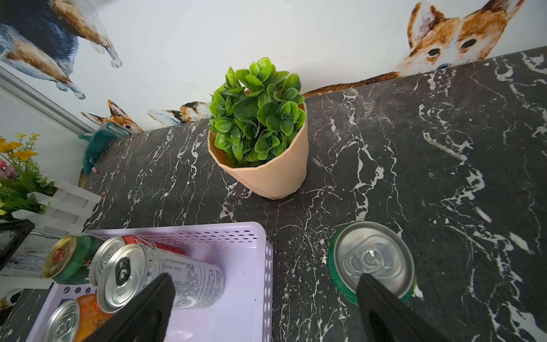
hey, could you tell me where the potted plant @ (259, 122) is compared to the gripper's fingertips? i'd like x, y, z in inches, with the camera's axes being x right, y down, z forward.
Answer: (-0.3, -4.1, 4.9)
